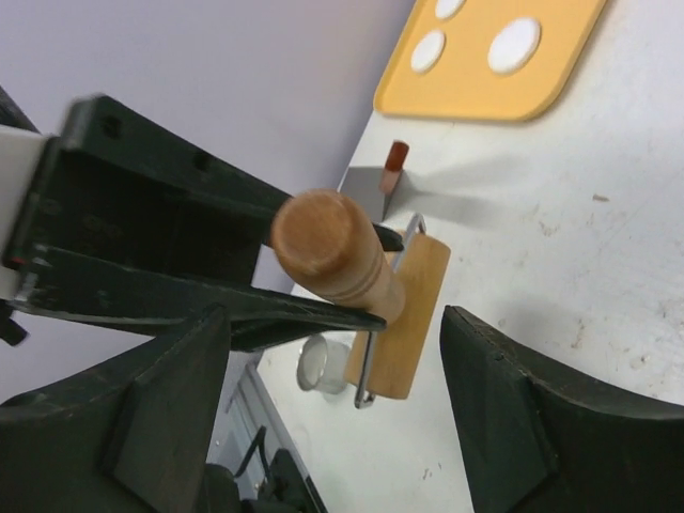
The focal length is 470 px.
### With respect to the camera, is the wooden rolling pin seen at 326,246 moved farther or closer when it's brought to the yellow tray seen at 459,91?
Farther.

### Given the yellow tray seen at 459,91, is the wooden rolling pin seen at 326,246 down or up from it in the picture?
Down.

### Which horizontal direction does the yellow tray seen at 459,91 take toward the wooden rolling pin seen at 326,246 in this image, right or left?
Left.

